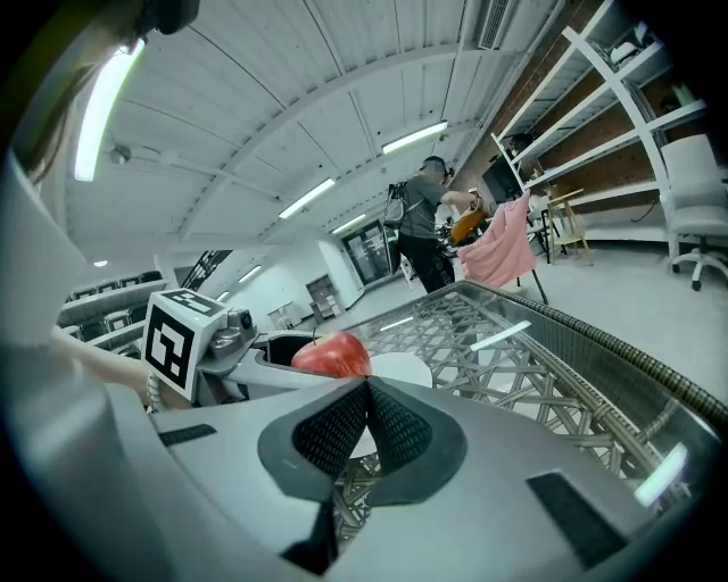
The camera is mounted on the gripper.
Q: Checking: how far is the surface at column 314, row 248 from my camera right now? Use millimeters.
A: around 4806 mm
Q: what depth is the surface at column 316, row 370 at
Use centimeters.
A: around 14.1 cm
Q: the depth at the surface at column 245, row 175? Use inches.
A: around 78.4 in
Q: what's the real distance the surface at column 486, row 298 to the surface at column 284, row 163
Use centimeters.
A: around 321.8 cm
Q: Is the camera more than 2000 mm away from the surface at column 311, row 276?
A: yes
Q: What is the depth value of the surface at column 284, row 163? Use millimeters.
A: around 2209 mm
